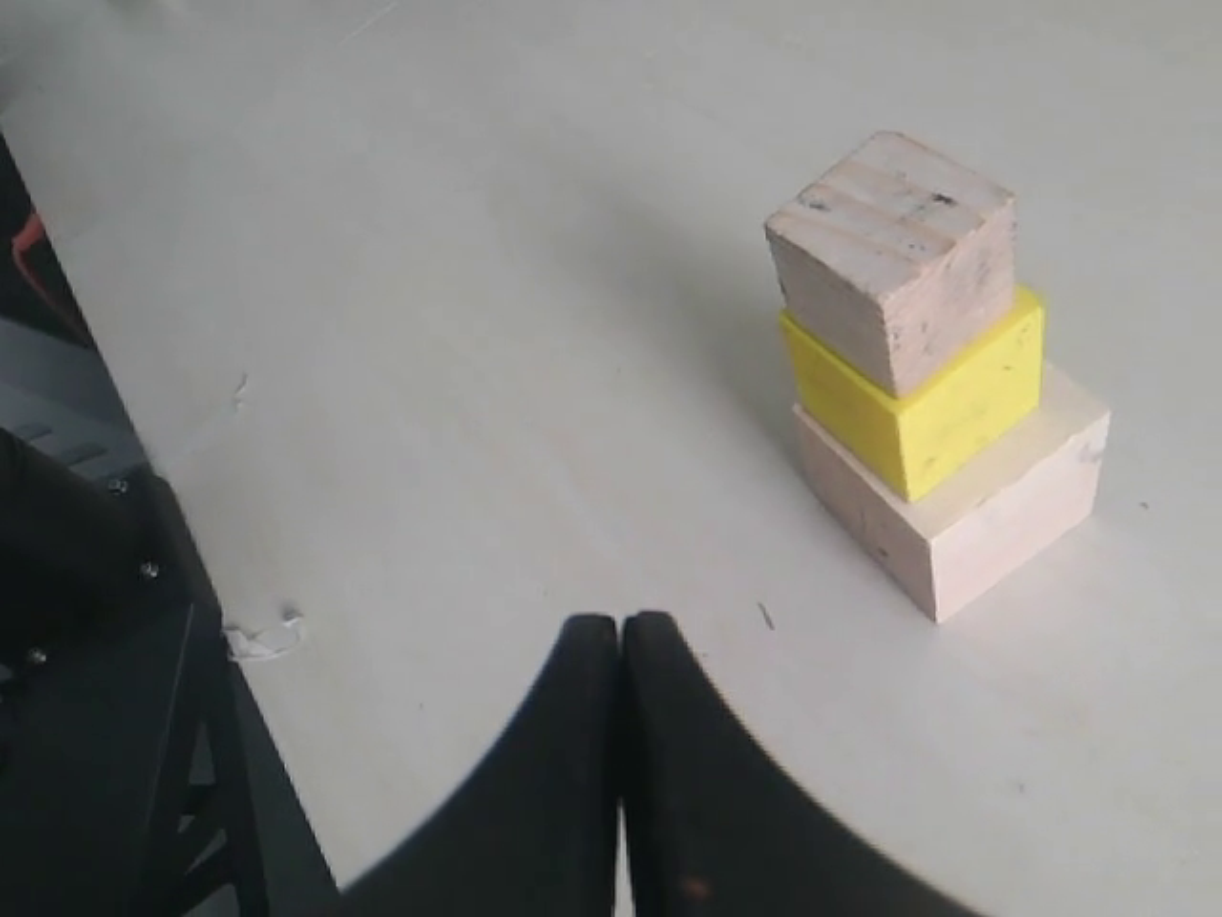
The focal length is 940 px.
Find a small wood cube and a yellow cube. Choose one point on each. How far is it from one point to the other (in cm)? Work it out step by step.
Small wood cube: at (892, 253), depth ≈ 26.7 cm
Yellow cube: at (919, 438), depth ≈ 31.1 cm
Gap in the image plane ≈ 5.8 cm
Depth gap = 31.1 − 26.7 = 4.4 cm
Straight-line distance = √(gap in the image plane² + depth gap²) = √(5.8² + 4.4²) = 7.3 cm
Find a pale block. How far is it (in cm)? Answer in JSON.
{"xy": [948, 545], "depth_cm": 34.2}
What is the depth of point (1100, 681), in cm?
36.4
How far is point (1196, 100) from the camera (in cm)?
50.0
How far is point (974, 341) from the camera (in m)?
0.298
